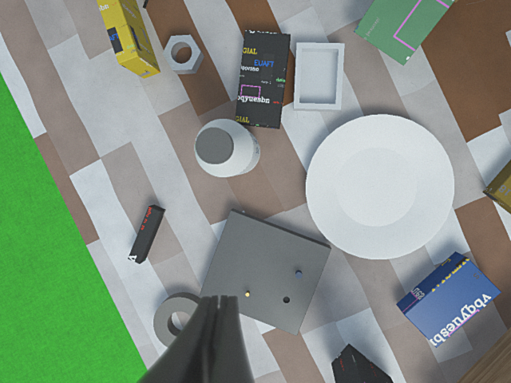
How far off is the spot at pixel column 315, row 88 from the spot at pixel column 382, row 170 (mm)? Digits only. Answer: 121
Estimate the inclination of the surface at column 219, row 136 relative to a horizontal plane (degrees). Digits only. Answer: 0
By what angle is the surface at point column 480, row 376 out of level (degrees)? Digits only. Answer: 90
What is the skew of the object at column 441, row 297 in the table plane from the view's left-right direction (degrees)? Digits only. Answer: 44
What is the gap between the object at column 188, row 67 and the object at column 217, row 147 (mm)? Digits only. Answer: 78
